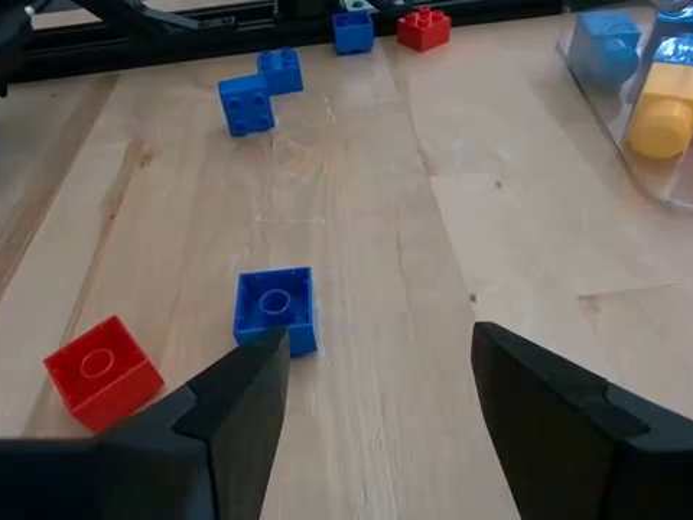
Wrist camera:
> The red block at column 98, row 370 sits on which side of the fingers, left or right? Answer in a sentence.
In this image, the red block at column 98, row 370 sits on the gripper's left.
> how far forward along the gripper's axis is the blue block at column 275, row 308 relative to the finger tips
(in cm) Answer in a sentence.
The gripper's remaining advance to be level with the blue block at column 275, row 308 is 8.6 cm.
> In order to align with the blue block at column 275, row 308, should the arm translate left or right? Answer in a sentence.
Relative to the end effector, the blue block at column 275, row 308 falls on the left.
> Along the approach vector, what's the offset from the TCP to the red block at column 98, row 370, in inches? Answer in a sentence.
The axial distance from the jaws to the red block at column 98, row 370 is 2.5 in.
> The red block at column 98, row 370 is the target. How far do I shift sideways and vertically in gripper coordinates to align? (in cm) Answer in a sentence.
The alignment correction needed for the red block at column 98, row 370 in the gripper's frame is 10.7 cm to the left and 5.1 cm down.
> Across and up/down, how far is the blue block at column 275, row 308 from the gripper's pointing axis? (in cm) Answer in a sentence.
To line the gripper up with the blue block at column 275, row 308 in its own frame, it should move 3.8 cm to the left and 3.4 cm down.
